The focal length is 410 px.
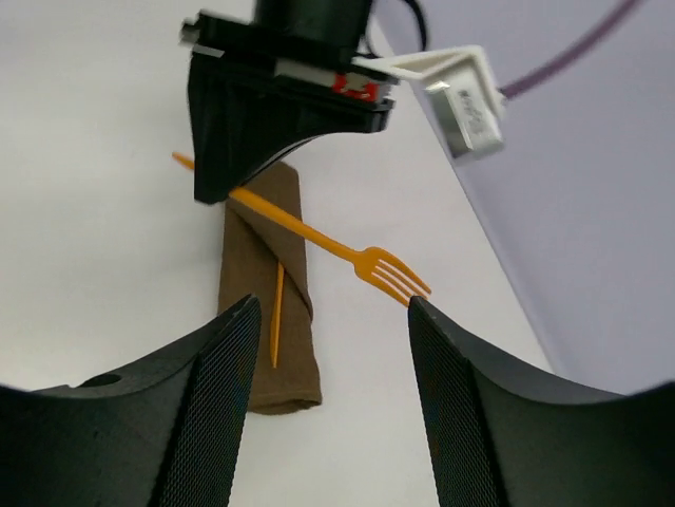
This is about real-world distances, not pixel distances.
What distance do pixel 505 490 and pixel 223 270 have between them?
0.339 metres

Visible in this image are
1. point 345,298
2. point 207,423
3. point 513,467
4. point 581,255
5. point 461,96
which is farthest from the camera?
point 581,255

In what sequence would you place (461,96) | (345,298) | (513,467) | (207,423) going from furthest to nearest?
1. (345,298)
2. (461,96)
3. (207,423)
4. (513,467)

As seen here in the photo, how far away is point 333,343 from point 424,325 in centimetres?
32.6

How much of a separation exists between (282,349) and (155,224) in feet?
0.547

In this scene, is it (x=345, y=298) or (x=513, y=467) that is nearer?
(x=513, y=467)

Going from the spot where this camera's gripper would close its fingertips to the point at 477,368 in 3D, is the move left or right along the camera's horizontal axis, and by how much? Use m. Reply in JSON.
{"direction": "right", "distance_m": 0.030}

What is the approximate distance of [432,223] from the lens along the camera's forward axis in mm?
587

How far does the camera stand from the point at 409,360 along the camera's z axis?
477mm

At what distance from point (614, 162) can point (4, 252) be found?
0.668 metres

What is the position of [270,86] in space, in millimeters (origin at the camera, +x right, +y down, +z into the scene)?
(-33, -80, 197)

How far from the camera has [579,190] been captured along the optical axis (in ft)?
1.889

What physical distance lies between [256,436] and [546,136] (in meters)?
0.543

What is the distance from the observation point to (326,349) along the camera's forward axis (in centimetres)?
42.8

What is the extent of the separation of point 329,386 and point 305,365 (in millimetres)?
56

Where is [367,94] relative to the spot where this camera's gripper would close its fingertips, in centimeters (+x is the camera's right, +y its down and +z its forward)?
(1.5, -8.8, 3.4)

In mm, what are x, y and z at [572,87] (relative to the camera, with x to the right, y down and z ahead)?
(311, -221, 545)

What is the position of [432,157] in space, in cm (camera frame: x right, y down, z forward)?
(14.6, -14.8, 64.3)

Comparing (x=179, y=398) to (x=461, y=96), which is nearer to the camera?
(x=179, y=398)

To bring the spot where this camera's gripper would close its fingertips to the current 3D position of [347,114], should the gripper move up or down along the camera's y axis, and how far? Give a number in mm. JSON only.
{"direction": "up", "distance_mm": 84}

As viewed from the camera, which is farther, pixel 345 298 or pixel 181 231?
pixel 345 298

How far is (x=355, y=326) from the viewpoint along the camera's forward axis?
0.457m

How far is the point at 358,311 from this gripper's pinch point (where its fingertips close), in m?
0.321

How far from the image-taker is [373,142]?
588 mm

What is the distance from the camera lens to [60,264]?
336 mm

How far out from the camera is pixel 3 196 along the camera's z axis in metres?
0.333

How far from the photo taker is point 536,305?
0.643 m
